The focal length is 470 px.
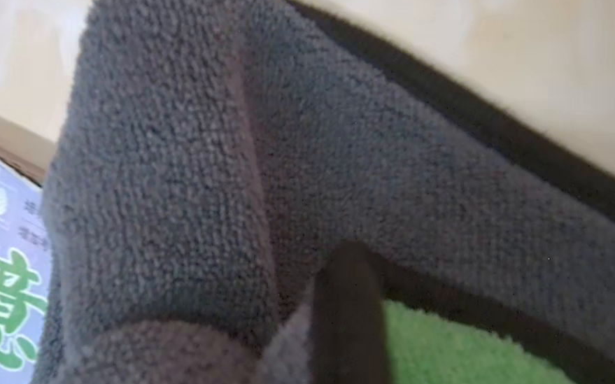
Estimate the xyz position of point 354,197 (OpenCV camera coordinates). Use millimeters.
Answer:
(9, 2, 103)

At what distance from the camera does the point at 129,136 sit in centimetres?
7.8

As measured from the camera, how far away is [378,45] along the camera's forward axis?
0.111 metres

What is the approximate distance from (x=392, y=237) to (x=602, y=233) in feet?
0.119

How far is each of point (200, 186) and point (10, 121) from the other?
81mm

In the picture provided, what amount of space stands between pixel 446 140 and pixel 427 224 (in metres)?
0.016

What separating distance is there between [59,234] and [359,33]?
74 millimetres

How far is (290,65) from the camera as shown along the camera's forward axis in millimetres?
109

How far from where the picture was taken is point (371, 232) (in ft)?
0.331

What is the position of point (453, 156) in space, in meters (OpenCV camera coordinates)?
(0.027, -0.006, 0.107)

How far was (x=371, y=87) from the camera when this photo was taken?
0.356 feet

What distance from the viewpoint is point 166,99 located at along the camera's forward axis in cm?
8.0

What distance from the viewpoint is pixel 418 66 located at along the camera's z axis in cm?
11.0

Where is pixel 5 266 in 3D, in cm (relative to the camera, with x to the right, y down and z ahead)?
(-8.1, 1.8, 11.2)

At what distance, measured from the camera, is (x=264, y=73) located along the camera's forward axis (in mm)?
106

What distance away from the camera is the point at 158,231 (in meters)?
0.075

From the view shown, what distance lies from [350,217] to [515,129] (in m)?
0.034
